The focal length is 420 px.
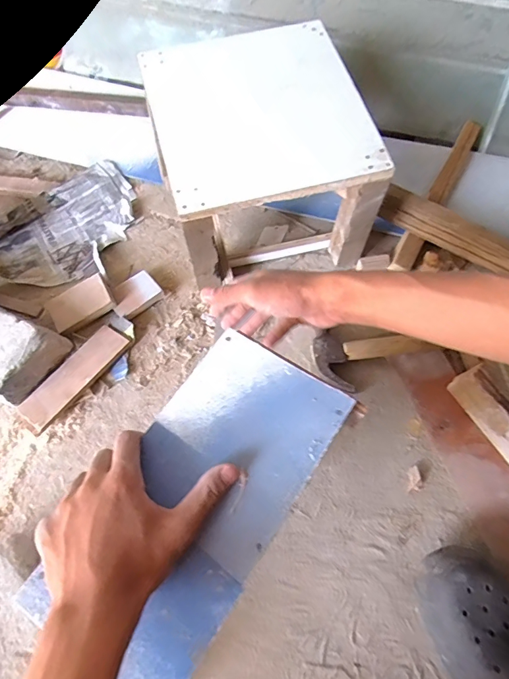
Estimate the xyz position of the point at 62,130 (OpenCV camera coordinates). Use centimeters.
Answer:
(-40.3, -43.7, 87.2)

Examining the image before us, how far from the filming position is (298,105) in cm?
60.0

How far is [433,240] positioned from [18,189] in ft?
2.41

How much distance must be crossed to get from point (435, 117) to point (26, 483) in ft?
3.08

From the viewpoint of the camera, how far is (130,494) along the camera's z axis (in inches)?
12.03

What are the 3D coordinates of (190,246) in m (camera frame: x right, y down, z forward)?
(-0.084, -0.124, 0.552)

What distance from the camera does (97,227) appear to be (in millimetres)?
738

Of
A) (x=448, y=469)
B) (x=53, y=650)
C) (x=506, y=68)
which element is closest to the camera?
(x=53, y=650)

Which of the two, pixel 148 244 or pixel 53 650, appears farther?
pixel 148 244

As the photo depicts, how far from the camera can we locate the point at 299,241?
27.61 inches

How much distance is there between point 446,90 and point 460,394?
1.928 ft

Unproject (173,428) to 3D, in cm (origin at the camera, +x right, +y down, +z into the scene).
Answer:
(-7.0, 7.7, 35.7)

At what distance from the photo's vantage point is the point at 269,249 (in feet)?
2.29

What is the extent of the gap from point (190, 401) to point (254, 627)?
332mm

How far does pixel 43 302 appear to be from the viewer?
67.9cm

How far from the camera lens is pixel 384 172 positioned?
0.52 m

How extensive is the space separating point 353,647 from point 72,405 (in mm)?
484

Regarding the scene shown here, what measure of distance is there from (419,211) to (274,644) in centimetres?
64.2

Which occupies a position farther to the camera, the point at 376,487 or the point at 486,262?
the point at 486,262

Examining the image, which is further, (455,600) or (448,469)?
(448,469)

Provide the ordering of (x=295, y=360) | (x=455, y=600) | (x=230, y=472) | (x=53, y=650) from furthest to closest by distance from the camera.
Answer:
(x=295, y=360) → (x=455, y=600) → (x=230, y=472) → (x=53, y=650)

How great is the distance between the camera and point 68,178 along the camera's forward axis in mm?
772

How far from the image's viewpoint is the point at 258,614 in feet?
1.68
